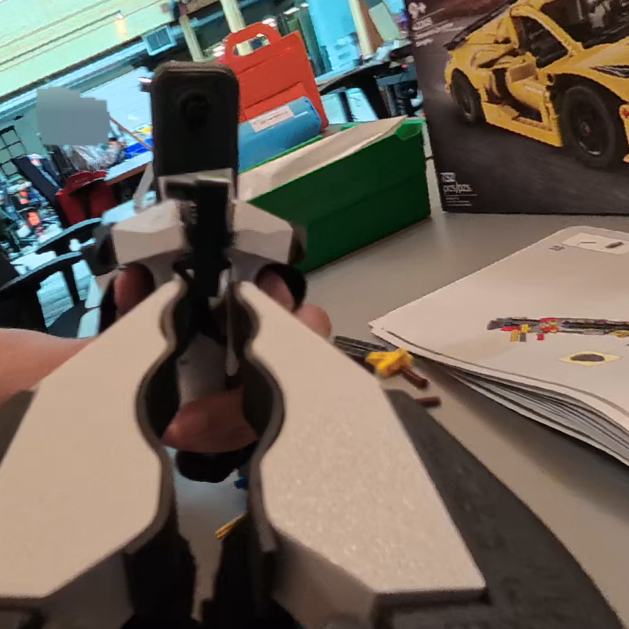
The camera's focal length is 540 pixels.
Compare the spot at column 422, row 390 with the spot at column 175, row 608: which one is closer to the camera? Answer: the spot at column 175, row 608
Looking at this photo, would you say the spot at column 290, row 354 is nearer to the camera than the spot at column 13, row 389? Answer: yes
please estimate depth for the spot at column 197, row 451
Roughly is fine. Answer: 24cm
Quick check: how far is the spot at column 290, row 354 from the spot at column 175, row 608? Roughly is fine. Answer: 20cm
